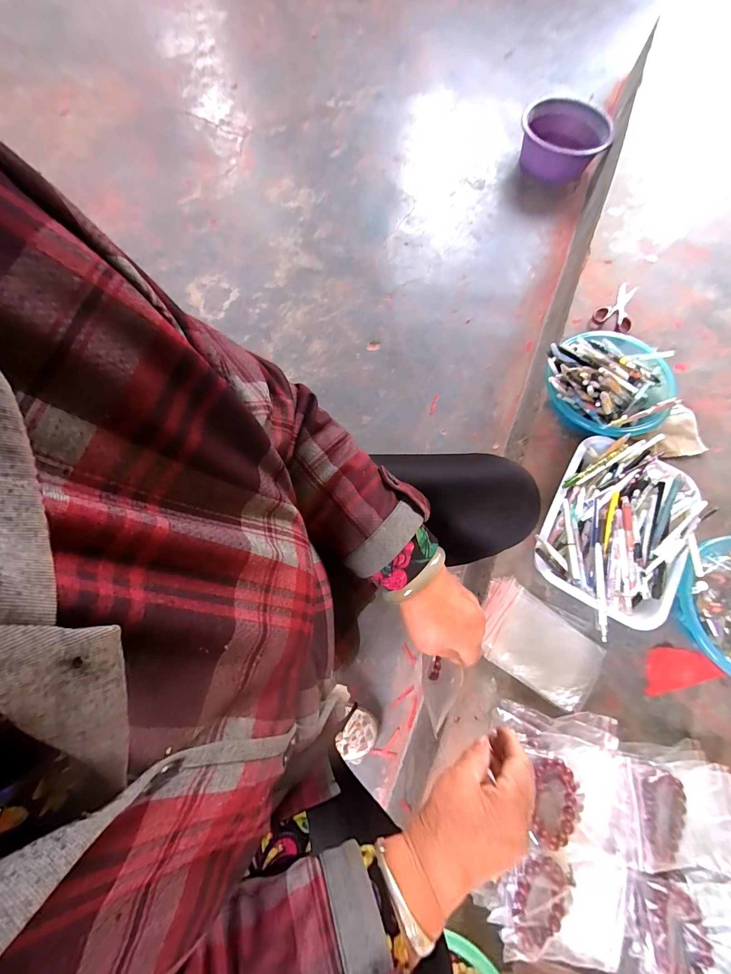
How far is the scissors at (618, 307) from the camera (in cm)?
82.2
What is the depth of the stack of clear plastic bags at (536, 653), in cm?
58.3
